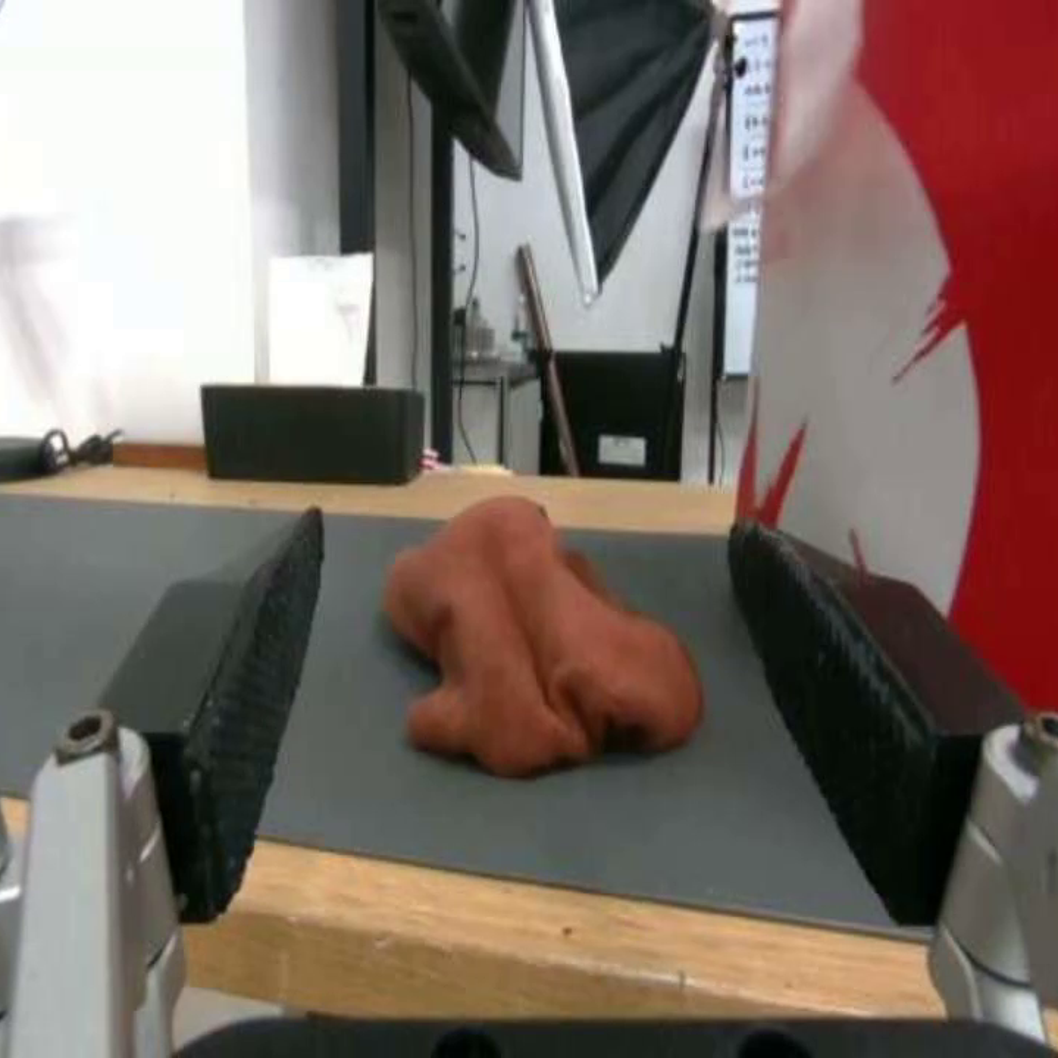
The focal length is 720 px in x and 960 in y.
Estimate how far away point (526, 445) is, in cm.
255.0
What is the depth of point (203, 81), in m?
0.847
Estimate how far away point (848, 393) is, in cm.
29.1
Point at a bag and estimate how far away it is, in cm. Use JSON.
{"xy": [1010, 368], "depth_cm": 21.4}
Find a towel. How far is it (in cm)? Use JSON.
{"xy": [531, 641], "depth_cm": 27.4}
